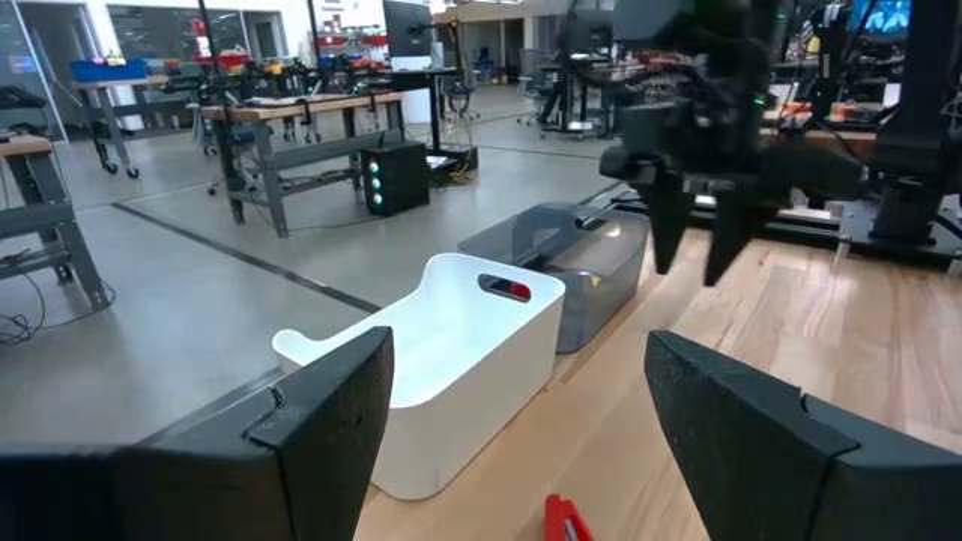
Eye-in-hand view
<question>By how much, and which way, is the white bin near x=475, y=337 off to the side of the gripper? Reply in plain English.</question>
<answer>Something like 1.9 centimetres to the left.</answer>
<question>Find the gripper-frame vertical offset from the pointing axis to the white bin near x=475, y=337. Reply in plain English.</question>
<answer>It's 15.4 centimetres down in the gripper's frame.</answer>
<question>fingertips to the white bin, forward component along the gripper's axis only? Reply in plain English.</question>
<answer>Something like 30.9 centimetres.</answer>
